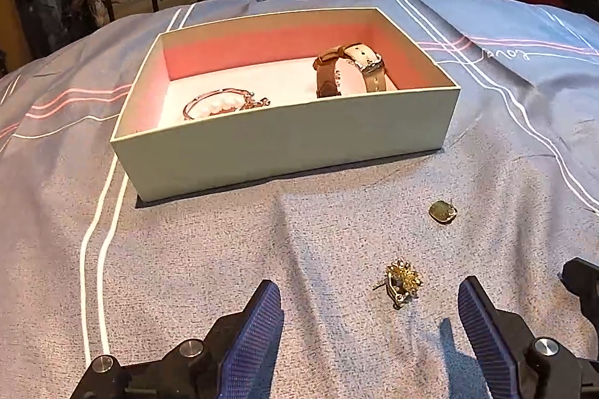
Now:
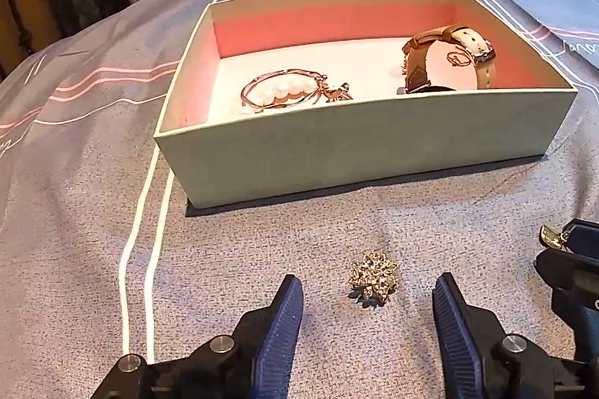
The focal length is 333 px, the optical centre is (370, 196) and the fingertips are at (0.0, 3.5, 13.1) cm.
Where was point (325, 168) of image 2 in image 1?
[243, 166]
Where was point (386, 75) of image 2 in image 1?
[302, 90]
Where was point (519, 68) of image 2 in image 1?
[417, 75]
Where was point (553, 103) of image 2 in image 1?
[435, 101]
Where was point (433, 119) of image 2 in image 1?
[325, 121]
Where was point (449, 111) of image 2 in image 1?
[338, 113]
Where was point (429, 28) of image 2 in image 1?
[331, 47]
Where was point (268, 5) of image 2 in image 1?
[211, 33]
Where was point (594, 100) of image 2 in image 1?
[502, 99]
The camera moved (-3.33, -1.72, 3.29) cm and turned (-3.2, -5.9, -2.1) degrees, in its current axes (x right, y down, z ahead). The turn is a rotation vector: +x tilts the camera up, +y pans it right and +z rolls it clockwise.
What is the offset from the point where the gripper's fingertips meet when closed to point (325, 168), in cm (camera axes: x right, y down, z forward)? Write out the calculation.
Same point in image 1: (243, 166)
Lens distortion: too large to triangulate
Depth by eye ≈ 14.4 cm
Right of the camera = (x - centre x) × depth / focal length = (325 - 370) × 14.4 / 333 = -1.9 cm
Down from the camera = (y - centre y) × depth / focal length = (168 - 196) × 14.4 / 333 = -1.2 cm
Offset = (right, down, depth) - fingertips = (-1.9, -1.2, 14.4) - (0.0, 3.5, 13.1) = (-1.9, -4.7, 1.3) cm
Is that point where the fingertips would close? no
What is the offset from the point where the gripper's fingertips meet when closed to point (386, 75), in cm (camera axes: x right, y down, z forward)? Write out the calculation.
Same point in image 1: (302, 90)
Lens distortion: too large to triangulate
Depth by eye ≈ 21.7 cm
Right of the camera ≈ 1.1 cm
Down from the camera ≈ -8.3 cm
Offset = (right, down, depth) - fingertips = (1.1, -8.3, 21.7) - (0.0, 3.5, 13.1) = (1.1, -11.8, 8.6) cm
Is that point where the fingertips would close? no
